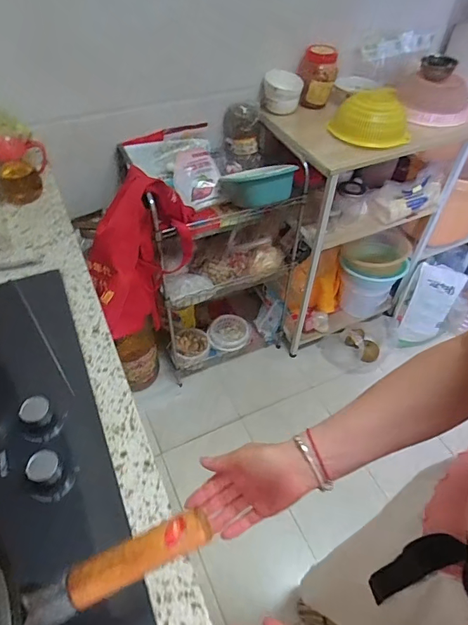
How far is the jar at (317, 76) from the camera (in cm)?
129.0
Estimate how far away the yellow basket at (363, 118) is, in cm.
118.1
